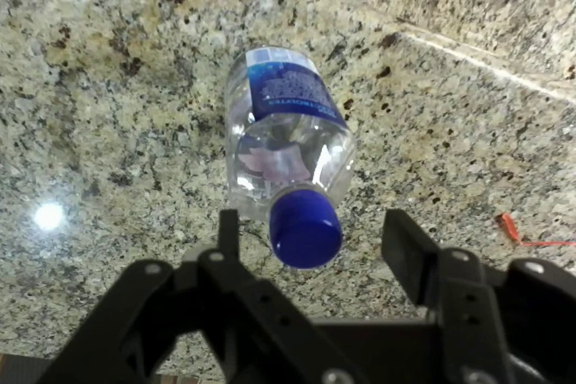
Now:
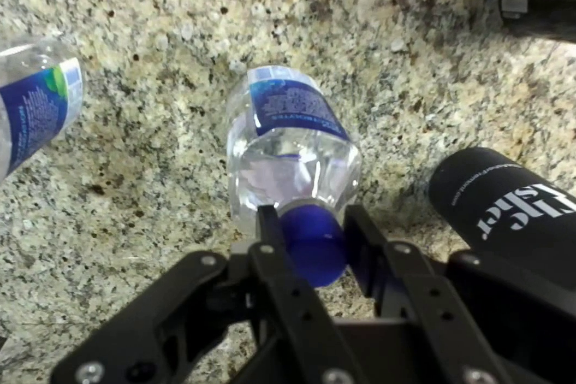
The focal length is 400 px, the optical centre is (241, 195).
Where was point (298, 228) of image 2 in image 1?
moved
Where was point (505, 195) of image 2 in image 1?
out of view
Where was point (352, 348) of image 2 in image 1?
on the gripper
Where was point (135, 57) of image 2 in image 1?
out of view
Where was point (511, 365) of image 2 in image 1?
on the gripper
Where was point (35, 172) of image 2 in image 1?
out of view
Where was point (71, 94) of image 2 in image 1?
out of view
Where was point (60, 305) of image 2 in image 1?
out of view
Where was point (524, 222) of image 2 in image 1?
out of view
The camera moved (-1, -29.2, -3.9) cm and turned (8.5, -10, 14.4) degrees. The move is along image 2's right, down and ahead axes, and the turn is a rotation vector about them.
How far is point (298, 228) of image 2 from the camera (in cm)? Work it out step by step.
Match in image 1: it moved, so can't triangulate
Estimated depth ~ 16.1 cm
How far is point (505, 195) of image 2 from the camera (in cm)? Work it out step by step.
Match in image 1: out of view, so can't triangulate
Estimated depth ~ 27.5 cm
